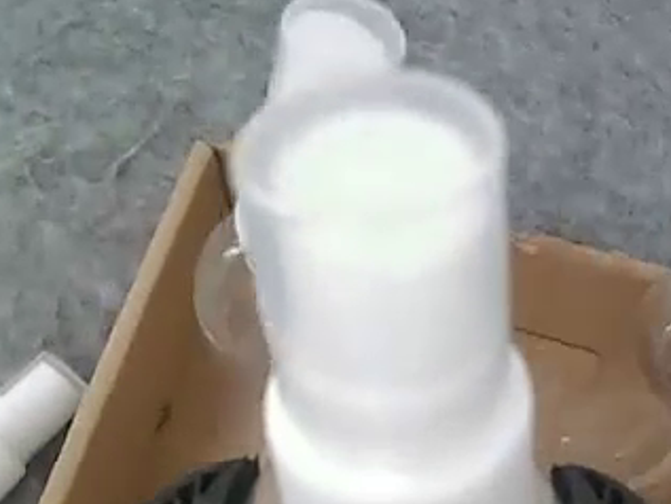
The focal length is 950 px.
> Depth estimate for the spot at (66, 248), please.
29.4 cm.
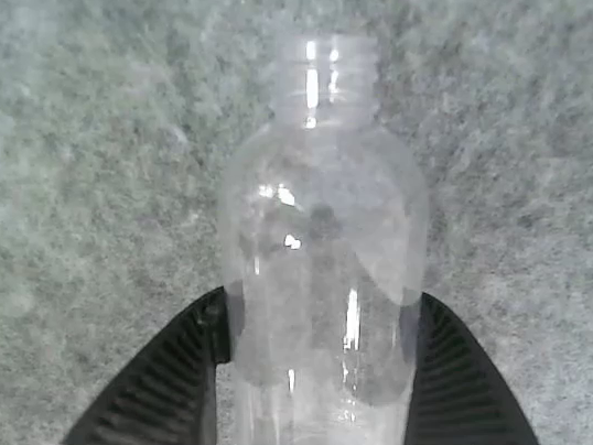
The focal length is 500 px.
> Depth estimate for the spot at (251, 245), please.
12.7 cm.
